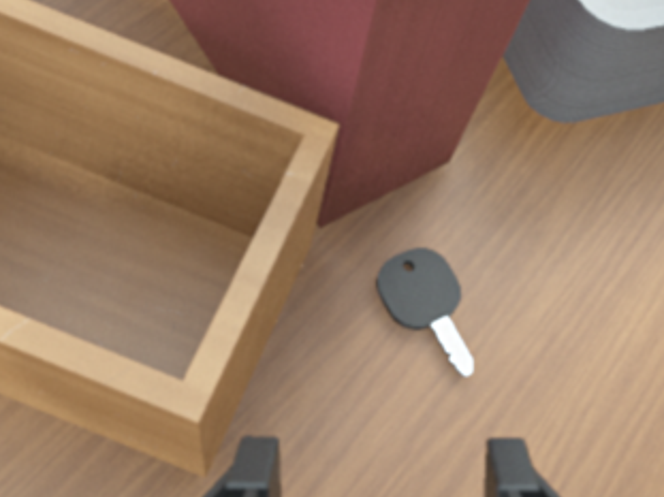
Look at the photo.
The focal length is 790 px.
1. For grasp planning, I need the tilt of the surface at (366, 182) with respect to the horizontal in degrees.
around 90°
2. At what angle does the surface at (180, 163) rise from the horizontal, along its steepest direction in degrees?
around 90°
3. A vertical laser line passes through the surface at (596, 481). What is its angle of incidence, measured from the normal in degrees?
around 0°
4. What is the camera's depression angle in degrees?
around 65°
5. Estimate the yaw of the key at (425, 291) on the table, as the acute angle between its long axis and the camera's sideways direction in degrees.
around 64°
